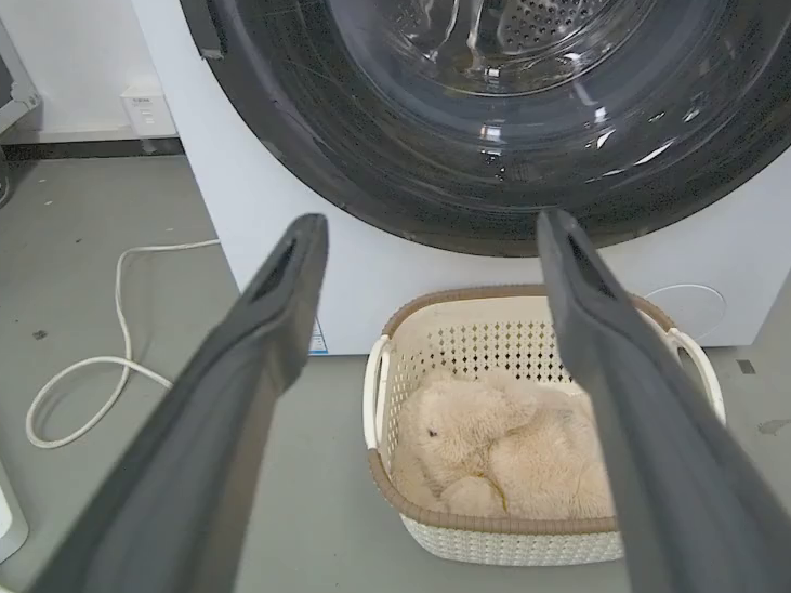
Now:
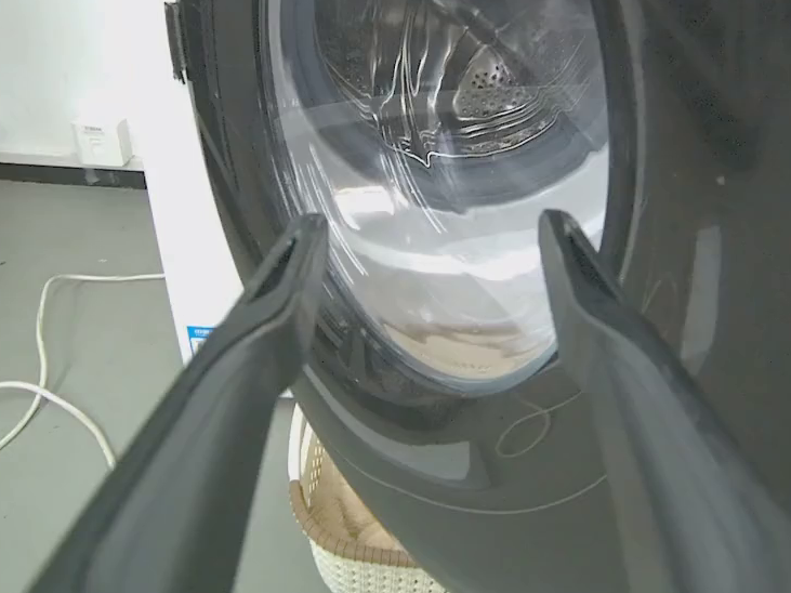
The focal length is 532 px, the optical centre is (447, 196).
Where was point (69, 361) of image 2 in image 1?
[151, 332]
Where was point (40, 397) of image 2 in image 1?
[128, 369]
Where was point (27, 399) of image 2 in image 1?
[117, 372]
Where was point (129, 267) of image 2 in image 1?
[193, 234]
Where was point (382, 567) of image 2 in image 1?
[467, 532]
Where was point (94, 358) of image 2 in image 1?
[173, 327]
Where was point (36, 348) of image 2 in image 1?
[118, 322]
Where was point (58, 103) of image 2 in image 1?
[104, 78]
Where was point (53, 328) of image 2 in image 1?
[132, 300]
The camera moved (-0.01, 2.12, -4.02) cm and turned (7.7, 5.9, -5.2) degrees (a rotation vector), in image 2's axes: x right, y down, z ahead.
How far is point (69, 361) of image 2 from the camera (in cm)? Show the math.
Match in image 1: (151, 332)
Lens distortion: too large to triangulate
Estimated depth ≈ 71.4 cm
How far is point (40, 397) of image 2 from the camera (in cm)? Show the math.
Match in image 1: (128, 369)
Lens distortion: too large to triangulate
Estimated depth ≈ 65.7 cm
